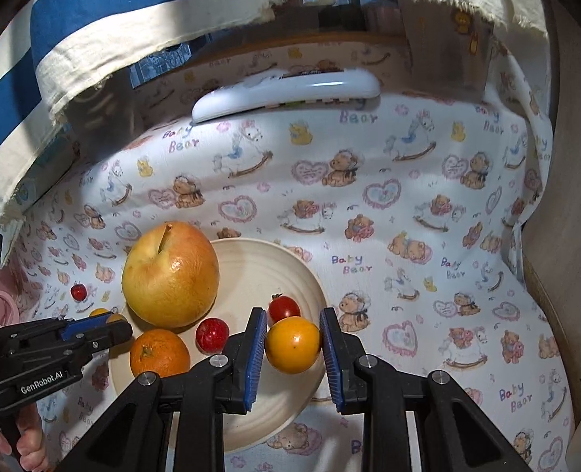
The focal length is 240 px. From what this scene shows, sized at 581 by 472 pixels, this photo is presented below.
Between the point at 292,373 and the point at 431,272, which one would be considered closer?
the point at 292,373

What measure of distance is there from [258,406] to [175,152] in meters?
0.198

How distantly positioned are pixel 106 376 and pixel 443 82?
420mm

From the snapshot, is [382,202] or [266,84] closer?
[266,84]

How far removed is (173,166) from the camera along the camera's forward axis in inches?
6.91

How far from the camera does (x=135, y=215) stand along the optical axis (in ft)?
0.688

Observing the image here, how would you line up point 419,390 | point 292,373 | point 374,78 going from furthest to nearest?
point 374,78 → point 292,373 → point 419,390

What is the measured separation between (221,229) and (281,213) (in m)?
0.063

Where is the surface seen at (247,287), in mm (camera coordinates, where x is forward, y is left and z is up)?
(214, 39, -46)

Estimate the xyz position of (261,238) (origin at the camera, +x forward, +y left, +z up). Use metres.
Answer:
(0.242, 0.030, -0.002)

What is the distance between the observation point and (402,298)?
0.618ft

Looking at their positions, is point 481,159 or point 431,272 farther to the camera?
point 431,272

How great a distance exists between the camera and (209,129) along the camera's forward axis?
16.3 cm

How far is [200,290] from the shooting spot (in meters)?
0.168

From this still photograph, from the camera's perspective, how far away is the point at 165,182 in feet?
0.607

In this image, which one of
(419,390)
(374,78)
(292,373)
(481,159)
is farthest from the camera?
(481,159)

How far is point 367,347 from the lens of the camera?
0.159 metres

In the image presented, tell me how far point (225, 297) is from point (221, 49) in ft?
0.955

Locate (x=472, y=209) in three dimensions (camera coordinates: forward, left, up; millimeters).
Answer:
(189, -179, 29)

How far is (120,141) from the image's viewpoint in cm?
19.5

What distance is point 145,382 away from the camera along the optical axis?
0.193 ft

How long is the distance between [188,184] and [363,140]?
0.471ft

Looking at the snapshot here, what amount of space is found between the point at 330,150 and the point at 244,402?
0.165m
